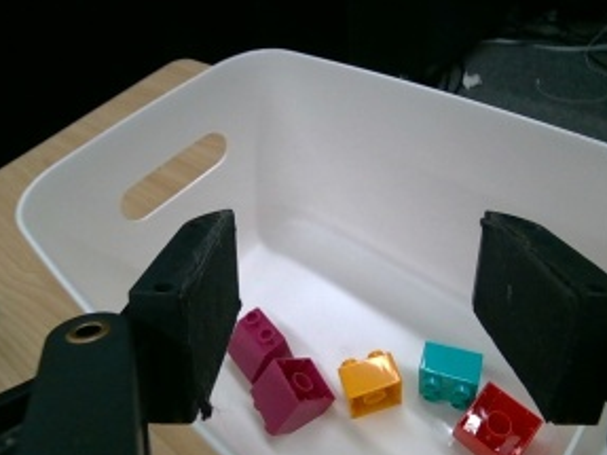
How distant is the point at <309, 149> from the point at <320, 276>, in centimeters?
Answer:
approx. 9.3 cm
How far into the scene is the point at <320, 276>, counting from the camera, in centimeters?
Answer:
approx. 34.1 cm
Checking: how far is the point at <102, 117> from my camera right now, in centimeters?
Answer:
approx. 56.6 cm
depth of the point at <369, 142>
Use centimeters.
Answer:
approx. 28.2 cm
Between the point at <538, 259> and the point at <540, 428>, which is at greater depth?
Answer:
the point at <540, 428>
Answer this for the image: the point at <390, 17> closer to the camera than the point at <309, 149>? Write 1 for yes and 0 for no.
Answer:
0
